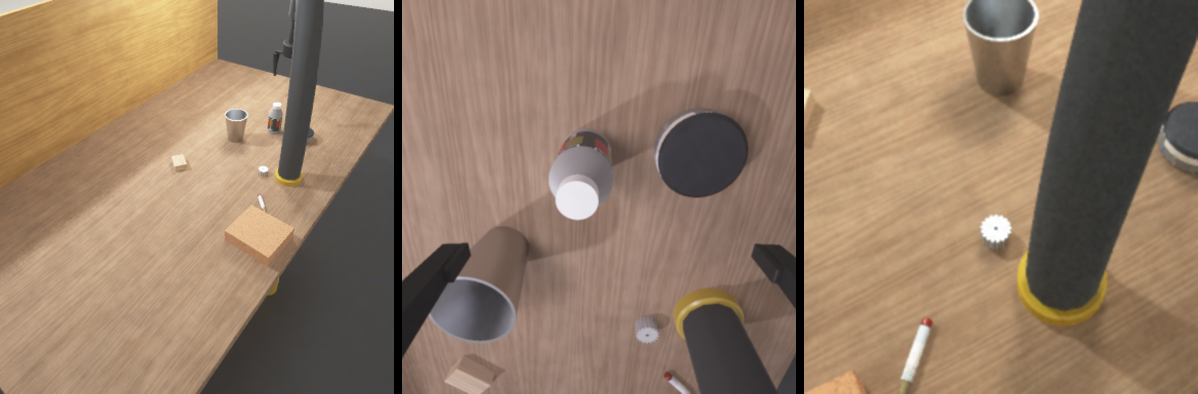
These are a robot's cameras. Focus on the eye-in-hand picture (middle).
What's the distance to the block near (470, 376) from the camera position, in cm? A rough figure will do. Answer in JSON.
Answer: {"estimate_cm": 44}
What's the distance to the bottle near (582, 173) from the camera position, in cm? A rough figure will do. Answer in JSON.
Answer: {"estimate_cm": 21}
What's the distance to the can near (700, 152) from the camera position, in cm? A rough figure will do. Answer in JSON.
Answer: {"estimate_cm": 27}
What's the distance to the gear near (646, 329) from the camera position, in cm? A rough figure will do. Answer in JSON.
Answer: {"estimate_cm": 39}
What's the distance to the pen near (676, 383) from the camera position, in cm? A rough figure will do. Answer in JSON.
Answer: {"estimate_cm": 46}
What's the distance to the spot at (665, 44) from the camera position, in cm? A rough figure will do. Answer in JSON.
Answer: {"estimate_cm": 26}
